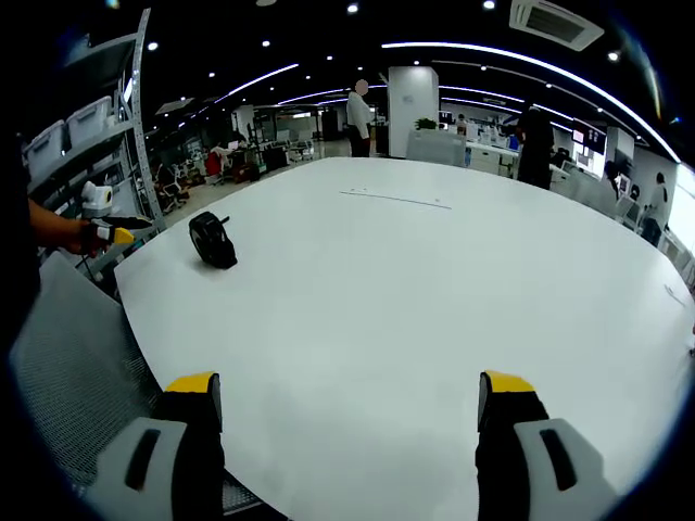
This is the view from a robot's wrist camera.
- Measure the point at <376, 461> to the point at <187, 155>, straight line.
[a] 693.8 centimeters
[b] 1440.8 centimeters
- [a]
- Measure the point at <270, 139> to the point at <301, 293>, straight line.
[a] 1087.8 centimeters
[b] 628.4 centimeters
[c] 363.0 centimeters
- [b]
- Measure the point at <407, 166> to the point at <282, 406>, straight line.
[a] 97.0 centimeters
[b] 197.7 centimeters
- [a]
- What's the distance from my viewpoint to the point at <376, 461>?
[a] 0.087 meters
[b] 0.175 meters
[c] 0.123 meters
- [c]
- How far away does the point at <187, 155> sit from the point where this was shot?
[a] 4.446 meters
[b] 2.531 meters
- [a]
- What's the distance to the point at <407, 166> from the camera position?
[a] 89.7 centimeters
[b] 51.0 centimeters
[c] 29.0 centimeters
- [a]
